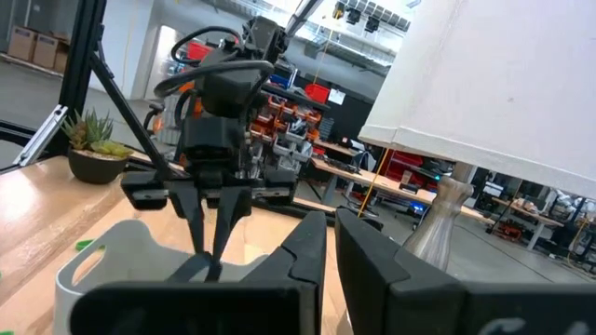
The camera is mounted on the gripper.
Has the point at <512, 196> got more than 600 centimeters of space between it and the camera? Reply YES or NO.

NO

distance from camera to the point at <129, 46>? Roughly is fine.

Somewhere near 450 centimeters.

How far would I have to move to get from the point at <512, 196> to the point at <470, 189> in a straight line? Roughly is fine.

About 515 centimeters, straight-line.

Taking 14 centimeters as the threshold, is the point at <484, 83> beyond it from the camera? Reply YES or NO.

YES

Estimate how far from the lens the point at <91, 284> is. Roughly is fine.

Around 29 centimeters.

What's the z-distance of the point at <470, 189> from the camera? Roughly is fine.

I'd say 35 centimeters.

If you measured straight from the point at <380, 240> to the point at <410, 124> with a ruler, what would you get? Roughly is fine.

Roughly 22 centimeters in a straight line.

